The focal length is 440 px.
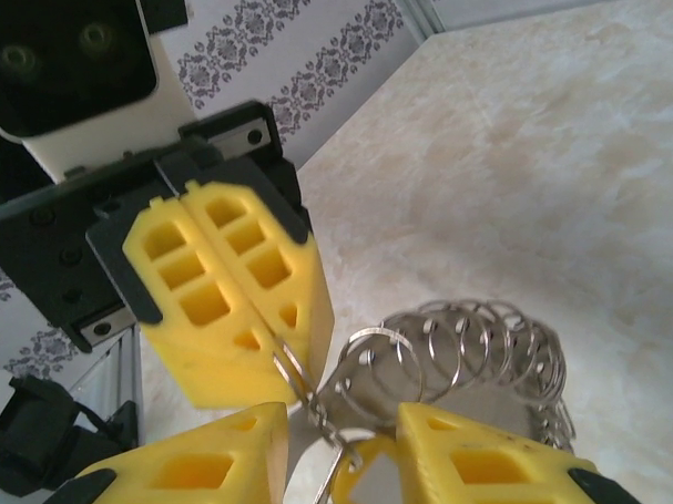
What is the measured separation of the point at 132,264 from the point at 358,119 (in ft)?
2.11

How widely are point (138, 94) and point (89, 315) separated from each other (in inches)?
3.06

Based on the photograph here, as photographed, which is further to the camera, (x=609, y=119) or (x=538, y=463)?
(x=609, y=119)

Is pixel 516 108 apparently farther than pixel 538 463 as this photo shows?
Yes

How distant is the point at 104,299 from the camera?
0.15 m

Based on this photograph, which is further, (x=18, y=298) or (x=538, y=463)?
(x=18, y=298)

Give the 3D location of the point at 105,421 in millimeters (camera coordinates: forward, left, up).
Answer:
(553, 296, -217)

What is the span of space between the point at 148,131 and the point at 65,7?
45 millimetres

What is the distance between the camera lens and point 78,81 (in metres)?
0.12

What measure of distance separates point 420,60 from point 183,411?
2.049 feet

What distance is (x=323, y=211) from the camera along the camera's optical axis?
57.7cm

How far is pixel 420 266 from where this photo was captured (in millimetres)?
387

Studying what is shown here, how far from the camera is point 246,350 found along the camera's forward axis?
10.3 centimetres

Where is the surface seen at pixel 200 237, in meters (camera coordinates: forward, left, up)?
(0.119, 0.037, 0.004)

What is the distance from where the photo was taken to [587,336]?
0.835ft

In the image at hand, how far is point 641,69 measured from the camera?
37.3 centimetres

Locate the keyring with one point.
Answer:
(473, 360)

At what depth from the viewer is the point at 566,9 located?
0.53m
